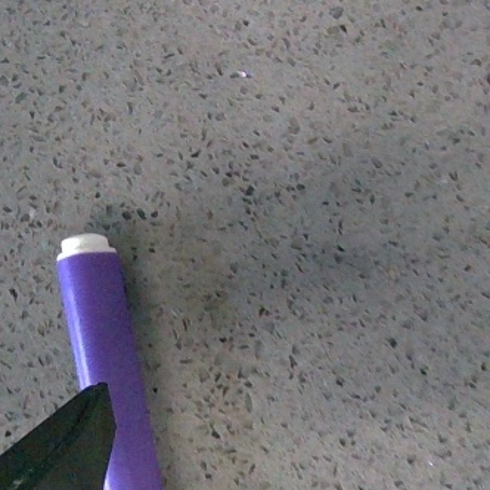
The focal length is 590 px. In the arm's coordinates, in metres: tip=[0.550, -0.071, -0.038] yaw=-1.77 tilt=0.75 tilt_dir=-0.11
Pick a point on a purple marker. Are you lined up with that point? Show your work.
Purple marker: pixel (87, 263)
Where the gripper would land if lowered vertically: (333, 406)
Gap right in the picture ≈ -0.061 m
Gap up in the picture ≈ 0.034 m
Picture right, in the arm's axes = (cos(yaw), sin(yaw)) = (cos(-1.77), sin(-1.77)) = (-0.198, -0.980)
Picture up, in the arm's axes = (-sin(yaw), cos(yaw)) = (0.980, -0.198)
Move = gap right * picture right + gap up * picture up = -0.061 * (-0.198, -0.980) + 0.034 * (0.980, -0.198) = (0.045, 0.053) m
Target = tip + move = (0.550, -0.071) + (0.045, 0.053) = (0.595, -0.018) m
Distance to move = sqrt(0.045^2 + 0.053^2) = 0.070 m
Lined up (within 0.02 m)? 0.070 >= 0.02, so no
